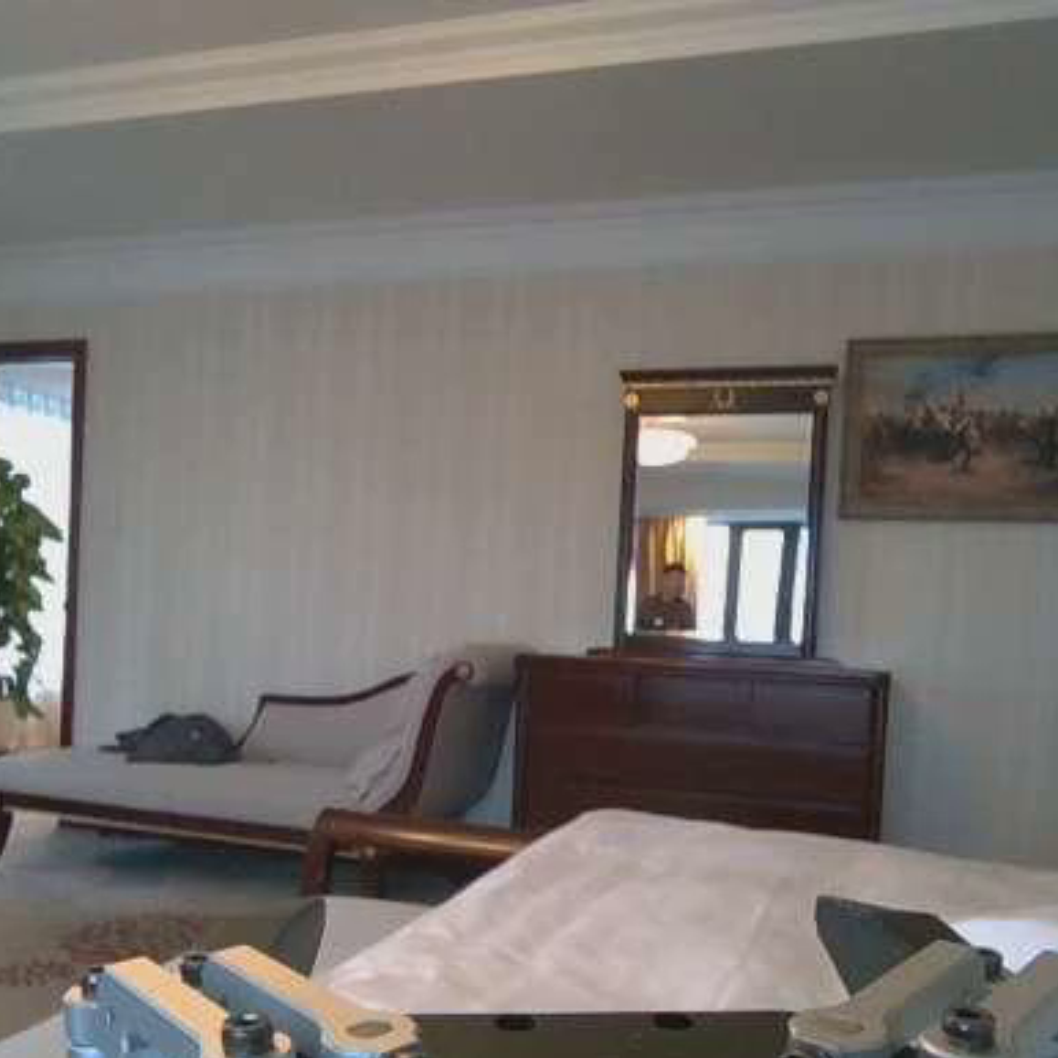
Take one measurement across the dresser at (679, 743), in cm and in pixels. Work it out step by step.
Physical size ≈ 109.6 cm
Endpoints: (518, 739), (882, 749)
Size in the image = √((882 - 518)² + (749 - 739)²) = 364 px
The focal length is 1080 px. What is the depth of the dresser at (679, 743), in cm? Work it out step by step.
Distance = focal length · physical size / size in the image = 1080 · 109.6 / 364 = 325.2 cm
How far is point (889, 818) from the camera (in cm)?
352.4
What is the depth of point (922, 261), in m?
3.451
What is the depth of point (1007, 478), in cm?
339.0
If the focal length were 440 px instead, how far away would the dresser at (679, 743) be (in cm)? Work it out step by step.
Distance = focal length · physical size / size in the image = 440 · 109.6 / 364 = 132.5 cm
